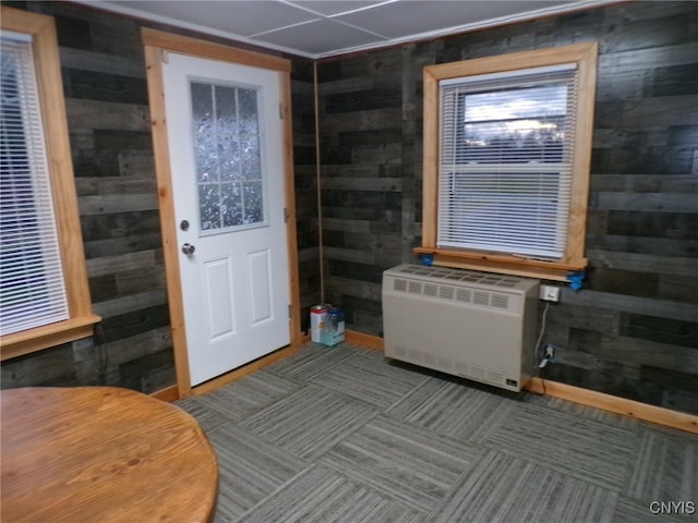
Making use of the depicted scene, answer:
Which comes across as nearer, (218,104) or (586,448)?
(586,448)

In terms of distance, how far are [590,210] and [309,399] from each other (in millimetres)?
2039

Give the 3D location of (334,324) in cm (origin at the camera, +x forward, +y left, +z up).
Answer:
(382, 12, -51)

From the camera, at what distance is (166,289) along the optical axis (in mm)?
2871

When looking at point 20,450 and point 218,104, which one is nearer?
point 20,450

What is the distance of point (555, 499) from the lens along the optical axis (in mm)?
2068

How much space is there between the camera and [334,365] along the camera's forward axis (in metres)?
3.48

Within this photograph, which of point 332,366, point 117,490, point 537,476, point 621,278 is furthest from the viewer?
point 332,366

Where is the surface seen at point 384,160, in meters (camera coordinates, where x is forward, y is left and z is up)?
(3.46, -0.26, 0.75)

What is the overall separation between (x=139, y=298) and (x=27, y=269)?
60cm

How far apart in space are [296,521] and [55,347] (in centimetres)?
151

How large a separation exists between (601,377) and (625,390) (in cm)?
14

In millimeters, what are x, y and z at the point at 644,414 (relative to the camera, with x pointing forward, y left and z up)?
(2664, -1679, -872)

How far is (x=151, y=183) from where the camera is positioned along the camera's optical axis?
271 cm

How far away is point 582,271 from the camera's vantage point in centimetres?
273

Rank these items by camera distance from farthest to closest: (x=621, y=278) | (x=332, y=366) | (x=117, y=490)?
(x=332, y=366)
(x=621, y=278)
(x=117, y=490)

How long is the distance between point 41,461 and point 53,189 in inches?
63.6

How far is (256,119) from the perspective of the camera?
3.28 metres

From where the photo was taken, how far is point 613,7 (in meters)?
2.45

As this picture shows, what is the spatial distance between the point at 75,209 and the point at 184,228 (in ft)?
2.10

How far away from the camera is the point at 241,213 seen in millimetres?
3275

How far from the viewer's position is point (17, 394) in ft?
4.75

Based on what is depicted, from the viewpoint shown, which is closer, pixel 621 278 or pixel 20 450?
pixel 20 450
